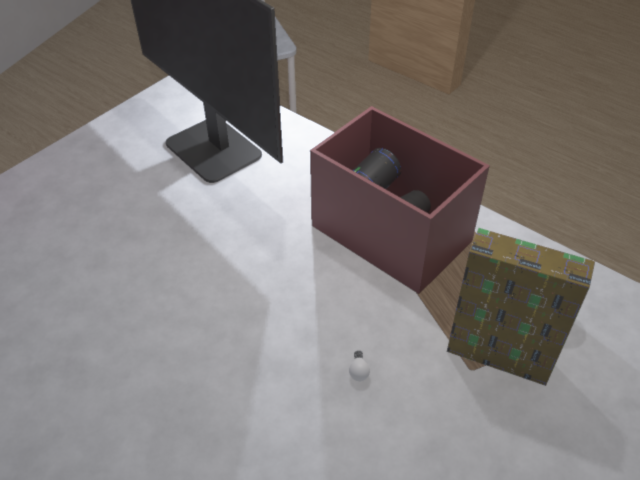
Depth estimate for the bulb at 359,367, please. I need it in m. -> 1.24
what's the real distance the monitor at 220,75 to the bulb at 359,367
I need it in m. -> 0.71
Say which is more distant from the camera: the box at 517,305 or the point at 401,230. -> point at 401,230
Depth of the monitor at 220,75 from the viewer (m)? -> 1.49
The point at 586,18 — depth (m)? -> 3.84
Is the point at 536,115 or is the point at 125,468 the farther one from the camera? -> point at 536,115
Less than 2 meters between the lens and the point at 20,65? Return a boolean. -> False
